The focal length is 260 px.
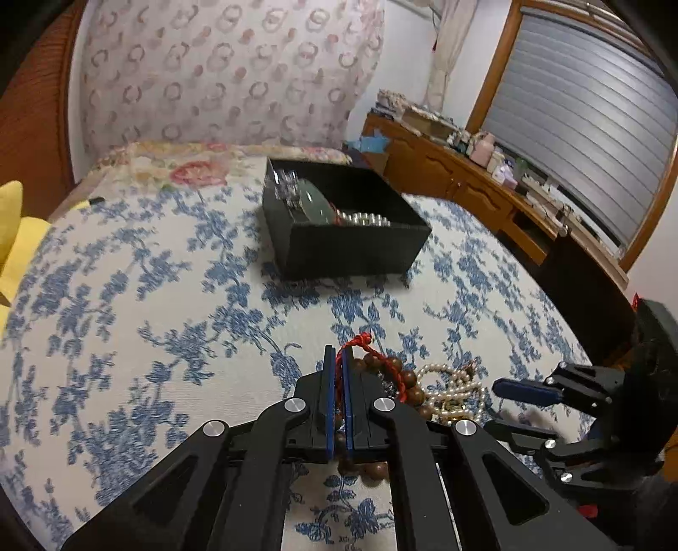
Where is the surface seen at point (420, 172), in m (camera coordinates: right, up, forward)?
(0.547, 0.778, 1.571)

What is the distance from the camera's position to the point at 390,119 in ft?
5.727

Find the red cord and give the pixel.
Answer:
[373, 352]

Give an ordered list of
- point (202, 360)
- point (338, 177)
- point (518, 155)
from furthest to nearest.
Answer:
point (518, 155)
point (338, 177)
point (202, 360)

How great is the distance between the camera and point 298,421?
0.244 ft

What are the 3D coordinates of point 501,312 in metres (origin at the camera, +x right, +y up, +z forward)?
(0.189, -0.027, 0.260)

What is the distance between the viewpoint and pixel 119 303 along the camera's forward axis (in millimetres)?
143

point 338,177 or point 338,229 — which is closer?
point 338,229

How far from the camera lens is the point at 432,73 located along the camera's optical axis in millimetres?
1500

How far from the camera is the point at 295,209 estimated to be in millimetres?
182

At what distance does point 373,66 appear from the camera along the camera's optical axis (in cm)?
152.8

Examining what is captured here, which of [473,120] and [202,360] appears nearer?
[202,360]

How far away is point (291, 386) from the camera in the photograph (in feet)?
0.485

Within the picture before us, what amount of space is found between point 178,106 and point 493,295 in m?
2.071

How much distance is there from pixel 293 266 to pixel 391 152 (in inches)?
75.26

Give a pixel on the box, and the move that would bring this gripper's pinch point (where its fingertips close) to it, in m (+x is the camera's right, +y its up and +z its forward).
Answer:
(352, 250), offset (0.011, 0.064, 0.072)

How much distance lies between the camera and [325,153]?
1.288m

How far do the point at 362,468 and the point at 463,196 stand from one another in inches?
60.48

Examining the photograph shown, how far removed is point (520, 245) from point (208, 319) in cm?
136.8
